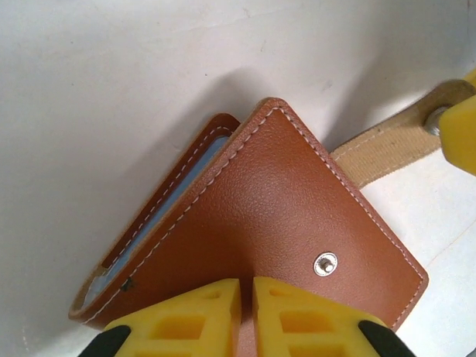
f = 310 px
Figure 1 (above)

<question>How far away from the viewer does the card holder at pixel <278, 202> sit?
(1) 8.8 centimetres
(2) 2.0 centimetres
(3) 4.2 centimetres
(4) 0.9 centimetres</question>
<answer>(1)</answer>
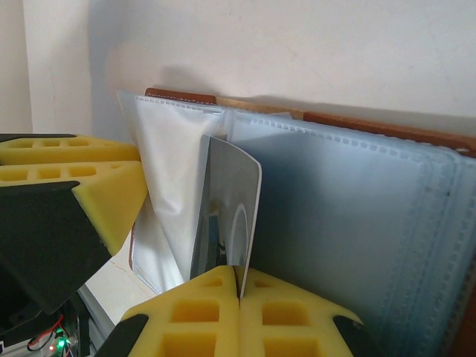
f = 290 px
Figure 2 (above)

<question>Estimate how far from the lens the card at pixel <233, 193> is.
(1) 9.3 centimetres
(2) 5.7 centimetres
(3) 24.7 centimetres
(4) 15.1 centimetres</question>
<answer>(1)</answer>
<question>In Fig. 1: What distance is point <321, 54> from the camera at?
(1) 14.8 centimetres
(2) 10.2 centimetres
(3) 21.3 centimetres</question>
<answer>(2)</answer>
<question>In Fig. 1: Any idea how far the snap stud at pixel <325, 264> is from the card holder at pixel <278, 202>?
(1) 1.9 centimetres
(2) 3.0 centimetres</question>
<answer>(2)</answer>
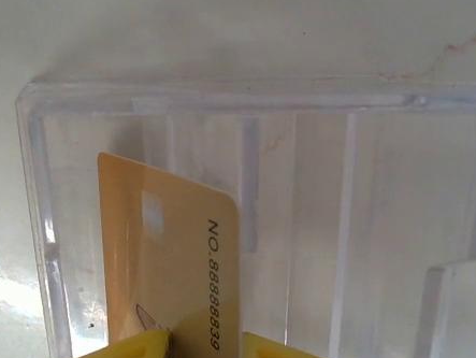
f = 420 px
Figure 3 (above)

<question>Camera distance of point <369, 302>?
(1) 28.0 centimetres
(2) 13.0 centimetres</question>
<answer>(2)</answer>
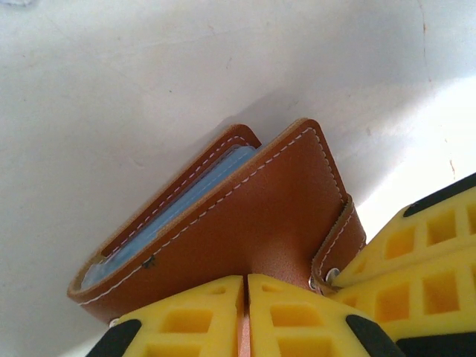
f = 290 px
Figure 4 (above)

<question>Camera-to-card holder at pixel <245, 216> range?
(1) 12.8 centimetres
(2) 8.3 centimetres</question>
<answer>(2)</answer>
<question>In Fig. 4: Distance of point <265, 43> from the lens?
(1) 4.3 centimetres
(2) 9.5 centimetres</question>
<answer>(2)</answer>
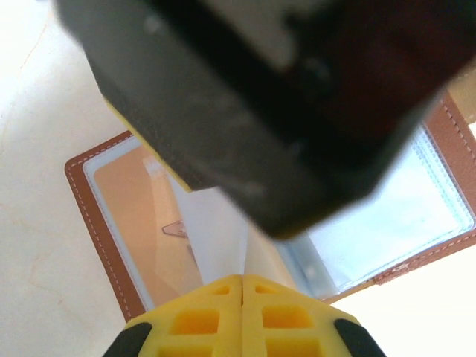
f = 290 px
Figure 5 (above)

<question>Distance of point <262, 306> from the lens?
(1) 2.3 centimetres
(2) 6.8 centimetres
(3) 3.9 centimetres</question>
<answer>(2)</answer>
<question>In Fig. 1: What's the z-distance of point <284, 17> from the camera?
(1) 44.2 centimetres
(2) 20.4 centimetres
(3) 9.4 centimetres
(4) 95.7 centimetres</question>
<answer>(3)</answer>
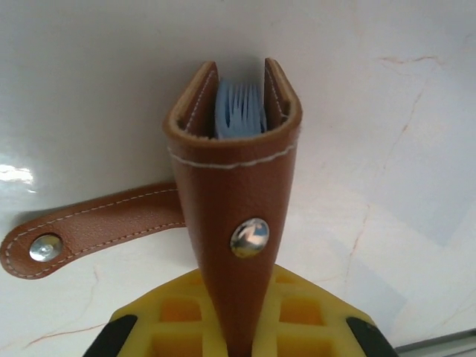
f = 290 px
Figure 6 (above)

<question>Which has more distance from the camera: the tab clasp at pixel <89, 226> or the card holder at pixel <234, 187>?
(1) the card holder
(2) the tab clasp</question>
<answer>(2)</answer>
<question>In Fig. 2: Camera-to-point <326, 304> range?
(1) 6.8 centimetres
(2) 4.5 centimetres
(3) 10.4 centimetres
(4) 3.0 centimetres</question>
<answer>(1)</answer>
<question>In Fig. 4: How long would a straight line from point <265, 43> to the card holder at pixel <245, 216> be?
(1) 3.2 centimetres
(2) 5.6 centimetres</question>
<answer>(2)</answer>
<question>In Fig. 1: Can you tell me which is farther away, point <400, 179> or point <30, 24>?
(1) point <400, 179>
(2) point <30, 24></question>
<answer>(1)</answer>
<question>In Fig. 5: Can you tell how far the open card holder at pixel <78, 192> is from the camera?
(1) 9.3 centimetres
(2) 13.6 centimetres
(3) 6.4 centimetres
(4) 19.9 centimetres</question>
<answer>(2)</answer>
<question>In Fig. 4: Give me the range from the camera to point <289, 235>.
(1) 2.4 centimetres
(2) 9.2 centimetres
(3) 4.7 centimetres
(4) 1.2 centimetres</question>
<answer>(2)</answer>
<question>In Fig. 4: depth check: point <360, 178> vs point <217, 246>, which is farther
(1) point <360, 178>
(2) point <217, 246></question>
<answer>(1)</answer>
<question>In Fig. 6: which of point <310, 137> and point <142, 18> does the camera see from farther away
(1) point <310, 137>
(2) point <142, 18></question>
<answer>(1)</answer>
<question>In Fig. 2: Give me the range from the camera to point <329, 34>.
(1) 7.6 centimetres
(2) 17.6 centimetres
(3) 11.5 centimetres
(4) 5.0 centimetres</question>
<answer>(1)</answer>
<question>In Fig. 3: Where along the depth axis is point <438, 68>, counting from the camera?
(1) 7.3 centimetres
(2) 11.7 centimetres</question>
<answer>(2)</answer>
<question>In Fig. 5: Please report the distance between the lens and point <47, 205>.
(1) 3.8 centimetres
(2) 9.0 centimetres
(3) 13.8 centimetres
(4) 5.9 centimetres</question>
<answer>(3)</answer>
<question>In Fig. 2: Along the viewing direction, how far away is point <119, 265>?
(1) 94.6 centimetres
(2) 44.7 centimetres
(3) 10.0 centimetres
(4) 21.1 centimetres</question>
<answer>(4)</answer>
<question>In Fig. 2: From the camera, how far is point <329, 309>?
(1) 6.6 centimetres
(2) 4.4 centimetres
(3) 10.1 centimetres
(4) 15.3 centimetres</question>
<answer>(1)</answer>
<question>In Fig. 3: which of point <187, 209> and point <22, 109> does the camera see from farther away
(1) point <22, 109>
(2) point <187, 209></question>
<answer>(1)</answer>
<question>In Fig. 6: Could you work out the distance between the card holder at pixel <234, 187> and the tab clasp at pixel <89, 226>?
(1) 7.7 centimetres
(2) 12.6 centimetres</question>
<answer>(1)</answer>
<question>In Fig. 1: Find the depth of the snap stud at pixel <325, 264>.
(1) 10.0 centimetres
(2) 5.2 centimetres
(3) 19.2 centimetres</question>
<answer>(1)</answer>
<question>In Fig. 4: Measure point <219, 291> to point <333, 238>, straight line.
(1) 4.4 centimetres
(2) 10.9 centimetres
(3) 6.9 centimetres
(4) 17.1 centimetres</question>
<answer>(1)</answer>
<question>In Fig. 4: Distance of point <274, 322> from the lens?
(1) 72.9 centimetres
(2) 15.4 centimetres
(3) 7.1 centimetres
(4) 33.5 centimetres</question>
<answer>(3)</answer>
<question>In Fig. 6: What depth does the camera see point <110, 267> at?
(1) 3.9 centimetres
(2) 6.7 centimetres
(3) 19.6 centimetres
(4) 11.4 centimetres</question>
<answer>(4)</answer>
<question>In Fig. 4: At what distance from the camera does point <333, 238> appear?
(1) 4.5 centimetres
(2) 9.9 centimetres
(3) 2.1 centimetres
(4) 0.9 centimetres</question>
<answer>(2)</answer>
